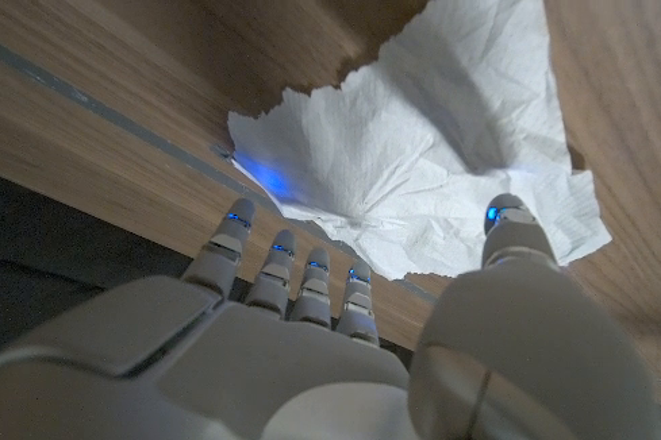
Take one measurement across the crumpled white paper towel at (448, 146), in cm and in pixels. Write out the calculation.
Actual size ≈ 18.5 cm
Endpoints: (273, 197), (561, 114)
Size in the image = sqrt((561 - 273)^2 + (197 - 114)^2) = 300 px
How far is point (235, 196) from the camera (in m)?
0.25
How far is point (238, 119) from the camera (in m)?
0.17
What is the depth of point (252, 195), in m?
0.24
